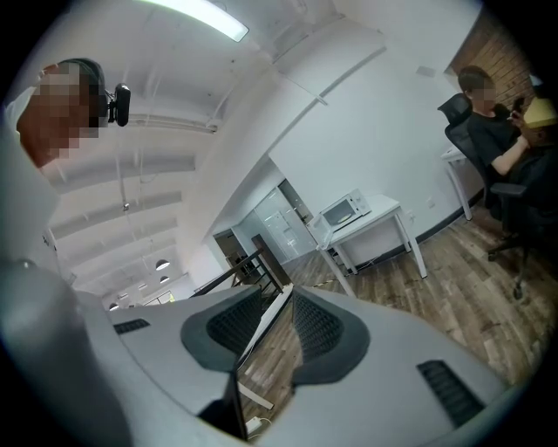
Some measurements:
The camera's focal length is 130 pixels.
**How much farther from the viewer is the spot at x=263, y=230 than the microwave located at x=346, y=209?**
Around 3.79 metres, I think.

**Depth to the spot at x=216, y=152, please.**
2.32 metres or so.

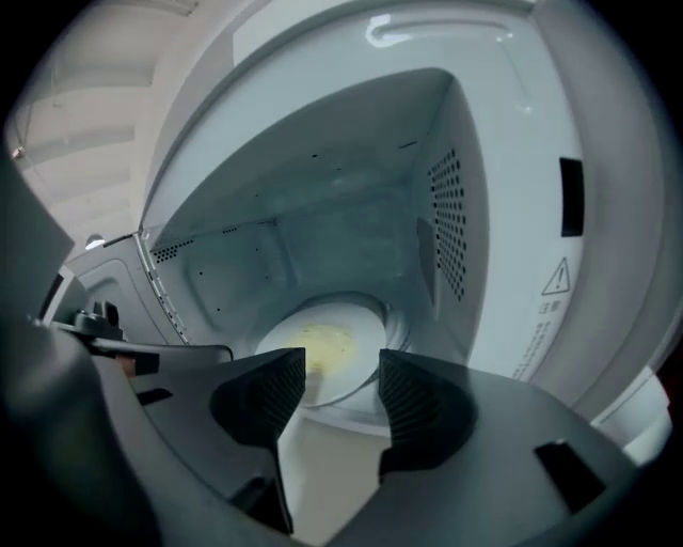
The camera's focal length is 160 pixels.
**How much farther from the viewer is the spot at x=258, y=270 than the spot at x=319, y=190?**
Around 0.08 metres, I think.

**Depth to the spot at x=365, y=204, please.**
0.28 metres or so.

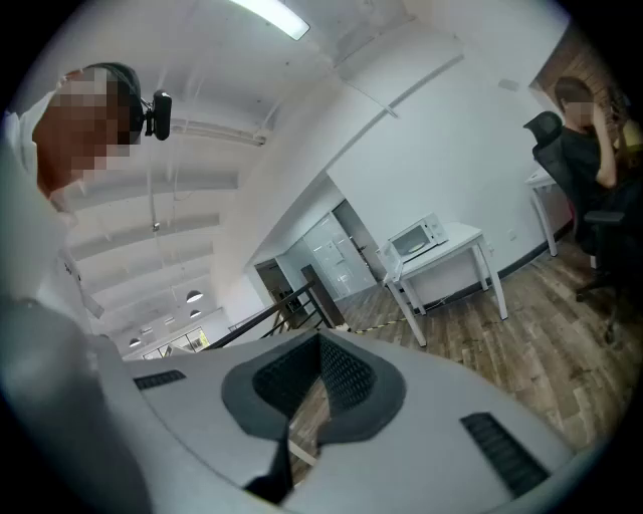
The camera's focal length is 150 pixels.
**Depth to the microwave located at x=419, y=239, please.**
1.14 metres or so.

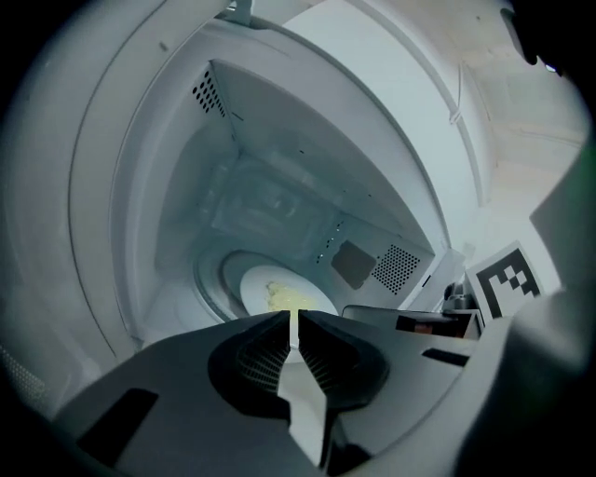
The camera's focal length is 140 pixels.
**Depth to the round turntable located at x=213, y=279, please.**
0.16 metres or so.

